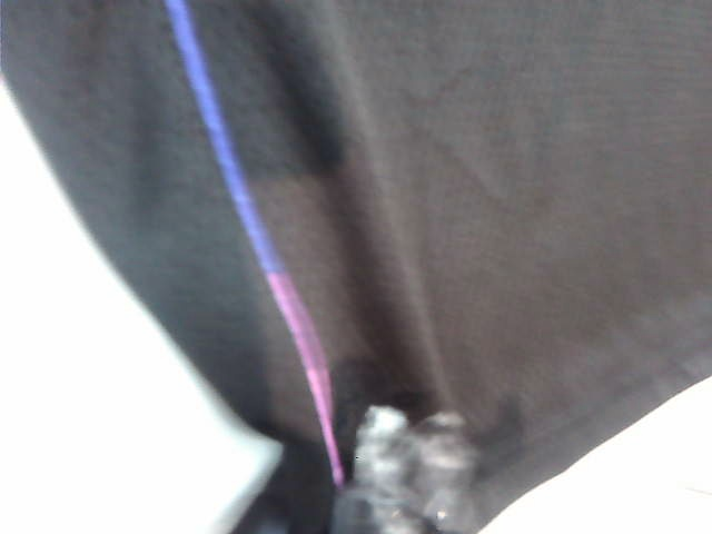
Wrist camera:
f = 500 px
Operator: What depth would a depth sensor at the camera report for the surface at (x=275, y=458)?
Robot: 10.5 cm
Operator: Any idea how far the surface at (x=275, y=458) is from the surface at (x=371, y=513)?
Robot: 3.2 cm
Operator: What's the depth to the surface at (x=371, y=513)?
Robot: 8.0 cm
